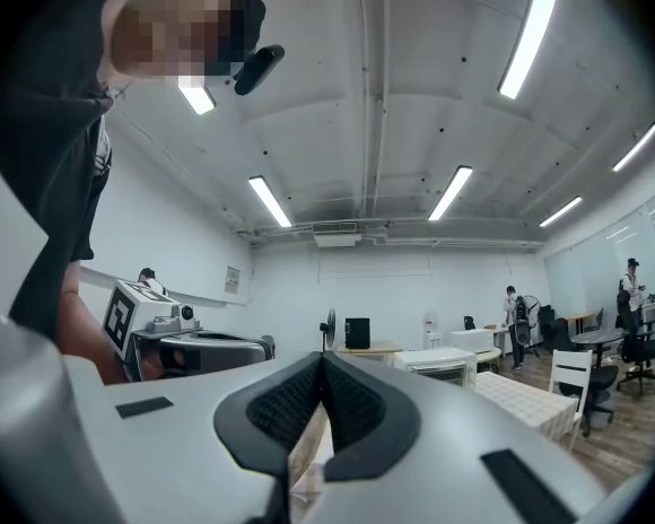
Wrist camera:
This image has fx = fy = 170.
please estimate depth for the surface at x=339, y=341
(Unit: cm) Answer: 335.7 cm.
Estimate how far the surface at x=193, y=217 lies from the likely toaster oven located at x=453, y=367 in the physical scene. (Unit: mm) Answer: 3664 mm.
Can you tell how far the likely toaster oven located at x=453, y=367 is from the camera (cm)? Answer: 69.0 cm.
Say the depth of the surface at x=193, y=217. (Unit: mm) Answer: 2441 mm.
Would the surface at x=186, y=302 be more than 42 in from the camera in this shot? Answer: Yes.
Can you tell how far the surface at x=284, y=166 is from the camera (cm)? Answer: 242.4 cm.
